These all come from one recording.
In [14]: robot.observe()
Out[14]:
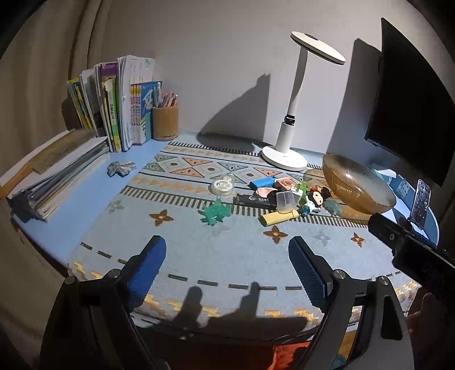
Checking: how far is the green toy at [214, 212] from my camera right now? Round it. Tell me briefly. Estimated at 12 inches.
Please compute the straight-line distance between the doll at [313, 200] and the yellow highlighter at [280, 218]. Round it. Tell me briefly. Straight line: 4 inches.
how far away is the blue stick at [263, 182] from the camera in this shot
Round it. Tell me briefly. Maybe 16 inches.
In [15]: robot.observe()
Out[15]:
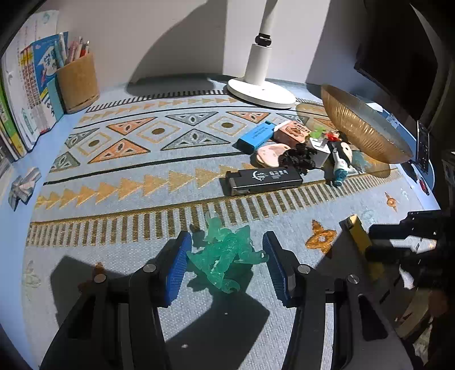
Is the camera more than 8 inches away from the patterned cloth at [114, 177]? no
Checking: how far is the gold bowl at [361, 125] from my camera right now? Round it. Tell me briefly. Approximately 8 inches.
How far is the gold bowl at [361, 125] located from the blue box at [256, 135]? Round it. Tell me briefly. Around 7 inches, point to point.
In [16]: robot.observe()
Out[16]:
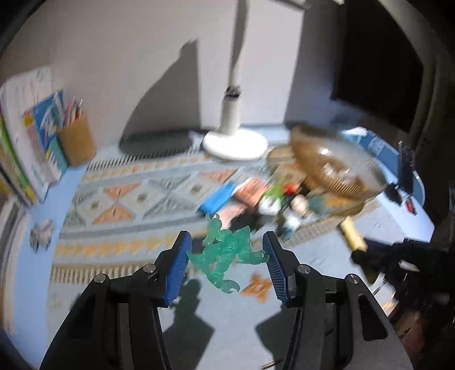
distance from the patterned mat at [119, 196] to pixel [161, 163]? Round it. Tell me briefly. Around 5 inches, point to point.
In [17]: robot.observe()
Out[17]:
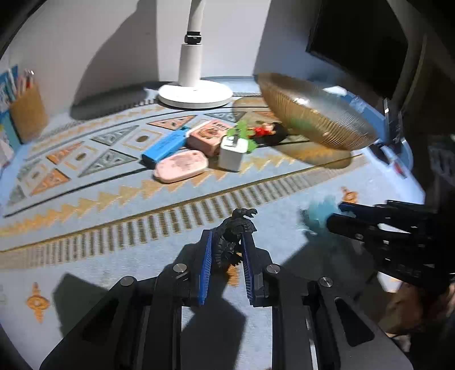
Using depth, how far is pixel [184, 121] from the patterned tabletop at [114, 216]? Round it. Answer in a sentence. They're about 7 inches apart.
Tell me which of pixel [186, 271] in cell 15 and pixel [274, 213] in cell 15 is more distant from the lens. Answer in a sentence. Pixel [274, 213] in cell 15 is more distant.
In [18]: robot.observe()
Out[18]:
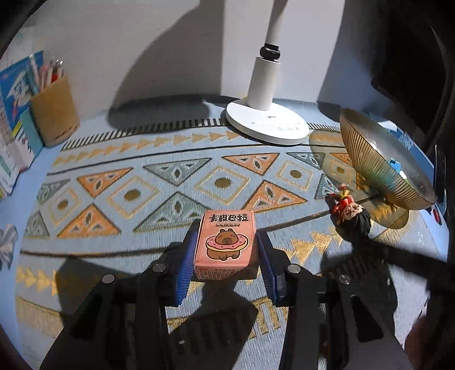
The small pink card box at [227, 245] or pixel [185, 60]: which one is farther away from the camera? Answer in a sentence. It would be pixel [185, 60].
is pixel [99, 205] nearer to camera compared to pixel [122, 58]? yes
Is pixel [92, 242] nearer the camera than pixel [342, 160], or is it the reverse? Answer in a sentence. Pixel [92, 242] is nearer.
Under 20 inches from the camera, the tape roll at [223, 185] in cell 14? yes
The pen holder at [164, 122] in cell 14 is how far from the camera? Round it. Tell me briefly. Somewhere near 21 inches.
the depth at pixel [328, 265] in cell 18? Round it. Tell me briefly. Maybe 5 inches.
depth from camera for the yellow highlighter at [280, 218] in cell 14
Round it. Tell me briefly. Maybe 12 inches.
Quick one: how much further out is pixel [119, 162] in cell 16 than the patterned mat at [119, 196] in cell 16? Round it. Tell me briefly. 3 inches.
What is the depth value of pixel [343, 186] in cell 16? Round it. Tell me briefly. Roughly 10 inches.
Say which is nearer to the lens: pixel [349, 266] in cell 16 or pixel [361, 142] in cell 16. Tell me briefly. Closer: pixel [349, 266] in cell 16
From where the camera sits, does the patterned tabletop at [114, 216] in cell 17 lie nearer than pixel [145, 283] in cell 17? no
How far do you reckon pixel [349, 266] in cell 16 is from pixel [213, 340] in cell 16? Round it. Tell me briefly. Roughly 9 inches in a straight line.
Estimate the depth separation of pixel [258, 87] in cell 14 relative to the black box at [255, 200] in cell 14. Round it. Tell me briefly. 7 inches more distance.
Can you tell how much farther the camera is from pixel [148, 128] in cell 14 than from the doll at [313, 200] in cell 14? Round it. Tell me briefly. Close to 8 inches.
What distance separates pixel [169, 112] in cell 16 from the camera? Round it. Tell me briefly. About 17 inches from the camera.
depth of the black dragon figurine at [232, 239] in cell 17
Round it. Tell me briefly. Depth: 4 inches.
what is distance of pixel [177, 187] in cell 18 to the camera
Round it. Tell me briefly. Somewhere near 7 inches.
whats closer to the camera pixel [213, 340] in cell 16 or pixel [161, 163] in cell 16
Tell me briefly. Looks like pixel [213, 340] in cell 16.
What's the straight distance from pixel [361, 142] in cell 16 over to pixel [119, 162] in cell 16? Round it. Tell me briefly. About 35 inches, straight-line.
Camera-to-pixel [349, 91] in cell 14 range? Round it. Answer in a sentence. It's roughly 18 inches from the lens.
